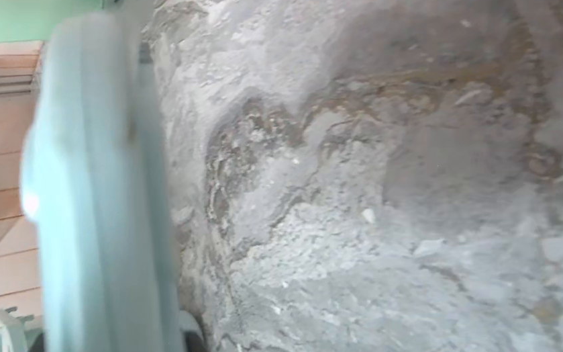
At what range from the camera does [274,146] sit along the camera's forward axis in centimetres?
27.5

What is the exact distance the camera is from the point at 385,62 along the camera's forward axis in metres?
0.21

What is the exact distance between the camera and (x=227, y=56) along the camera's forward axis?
0.29 meters

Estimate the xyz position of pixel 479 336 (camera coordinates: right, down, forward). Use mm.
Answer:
(65, 51, 208)

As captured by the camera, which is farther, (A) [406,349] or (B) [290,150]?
(B) [290,150]

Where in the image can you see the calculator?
[103,154]

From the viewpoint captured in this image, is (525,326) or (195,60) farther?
(195,60)

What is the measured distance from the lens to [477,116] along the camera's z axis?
18.9 centimetres

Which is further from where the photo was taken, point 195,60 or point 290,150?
point 195,60

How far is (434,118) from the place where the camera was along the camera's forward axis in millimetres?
202

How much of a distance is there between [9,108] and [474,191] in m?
0.91

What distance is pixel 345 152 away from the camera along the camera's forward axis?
0.24m

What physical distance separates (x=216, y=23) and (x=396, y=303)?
0.18 meters

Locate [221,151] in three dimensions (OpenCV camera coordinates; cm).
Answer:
(-4.2, -1.5, 31.6)

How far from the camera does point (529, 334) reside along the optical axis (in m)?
0.20

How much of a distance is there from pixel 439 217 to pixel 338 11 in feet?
0.30

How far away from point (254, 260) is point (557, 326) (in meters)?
0.16

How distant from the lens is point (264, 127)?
0.912 ft
